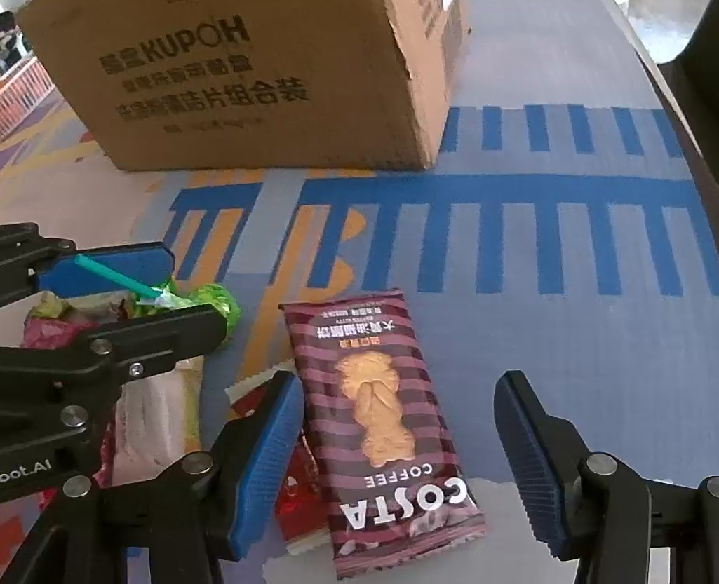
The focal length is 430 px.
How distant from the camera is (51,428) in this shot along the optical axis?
0.250 ft

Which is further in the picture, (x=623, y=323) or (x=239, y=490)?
(x=623, y=323)

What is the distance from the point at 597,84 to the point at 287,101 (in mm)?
170

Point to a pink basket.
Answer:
[10,104]

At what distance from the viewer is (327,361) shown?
13.3cm

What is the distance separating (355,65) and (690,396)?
16.8 centimetres

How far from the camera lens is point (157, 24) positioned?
0.474 feet

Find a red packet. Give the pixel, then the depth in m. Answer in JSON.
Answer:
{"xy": [298, 489], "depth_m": 0.118}

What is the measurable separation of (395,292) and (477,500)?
7.9 cm

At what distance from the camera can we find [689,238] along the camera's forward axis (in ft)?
0.45

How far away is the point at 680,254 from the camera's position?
13.5 centimetres

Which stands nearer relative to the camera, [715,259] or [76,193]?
[715,259]

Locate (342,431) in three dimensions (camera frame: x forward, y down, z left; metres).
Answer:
(0.120, 0.040, 0.005)

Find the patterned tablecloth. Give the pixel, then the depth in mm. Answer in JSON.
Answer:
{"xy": [533, 216], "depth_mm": 164}

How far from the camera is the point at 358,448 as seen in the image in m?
0.12

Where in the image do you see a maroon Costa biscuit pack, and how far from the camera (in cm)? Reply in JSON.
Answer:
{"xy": [379, 426], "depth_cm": 12.2}

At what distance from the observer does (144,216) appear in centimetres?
23.7

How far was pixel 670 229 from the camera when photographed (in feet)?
0.47

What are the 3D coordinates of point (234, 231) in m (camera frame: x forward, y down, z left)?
(0.206, -0.029, 0.062)

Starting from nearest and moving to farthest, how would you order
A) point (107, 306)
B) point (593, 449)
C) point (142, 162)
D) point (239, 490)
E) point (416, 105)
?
point (239, 490)
point (593, 449)
point (416, 105)
point (107, 306)
point (142, 162)

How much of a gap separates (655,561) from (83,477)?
152mm
